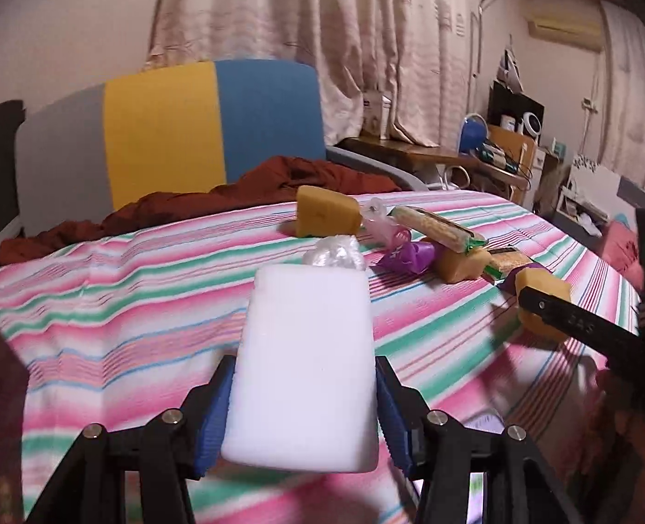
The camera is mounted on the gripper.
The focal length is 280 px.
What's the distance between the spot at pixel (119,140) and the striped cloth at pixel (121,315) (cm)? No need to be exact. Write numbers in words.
seventy-six centimetres

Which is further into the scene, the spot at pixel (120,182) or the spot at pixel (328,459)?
the spot at pixel (120,182)

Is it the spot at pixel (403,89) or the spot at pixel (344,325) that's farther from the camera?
the spot at pixel (403,89)

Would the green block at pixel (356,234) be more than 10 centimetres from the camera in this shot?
not in frame

